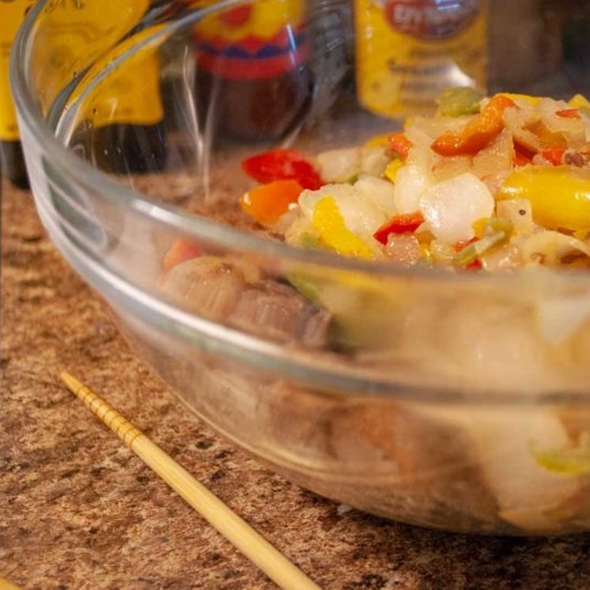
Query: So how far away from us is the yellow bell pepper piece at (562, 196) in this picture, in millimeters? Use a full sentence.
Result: In this image, the depth of the yellow bell pepper piece at (562, 196) is roughly 432 mm.
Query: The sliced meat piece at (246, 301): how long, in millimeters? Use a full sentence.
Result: Tip to tip, the sliced meat piece at (246, 301) measures about 38 mm.
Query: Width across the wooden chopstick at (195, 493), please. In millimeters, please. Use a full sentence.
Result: The physical width of the wooden chopstick at (195, 493) comes out to 6 mm.
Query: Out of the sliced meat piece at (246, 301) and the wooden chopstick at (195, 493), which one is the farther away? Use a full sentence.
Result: Comparing the sliced meat piece at (246, 301) with the wooden chopstick at (195, 493), the object at greater depth is the wooden chopstick.
